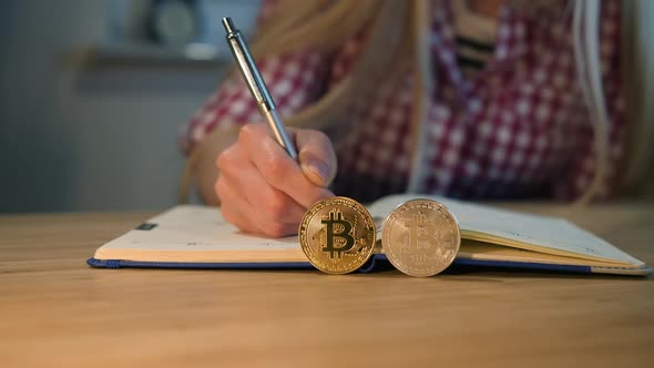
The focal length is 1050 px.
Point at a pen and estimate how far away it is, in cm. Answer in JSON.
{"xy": [257, 85], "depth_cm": 59.9}
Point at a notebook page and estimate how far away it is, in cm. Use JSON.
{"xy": [518, 230], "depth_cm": 58.0}
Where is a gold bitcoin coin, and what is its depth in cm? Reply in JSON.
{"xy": [337, 235], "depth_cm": 53.5}
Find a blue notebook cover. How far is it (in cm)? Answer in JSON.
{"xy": [370, 267], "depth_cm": 54.4}
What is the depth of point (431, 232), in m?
0.532
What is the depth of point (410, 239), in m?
0.533
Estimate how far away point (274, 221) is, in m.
0.582
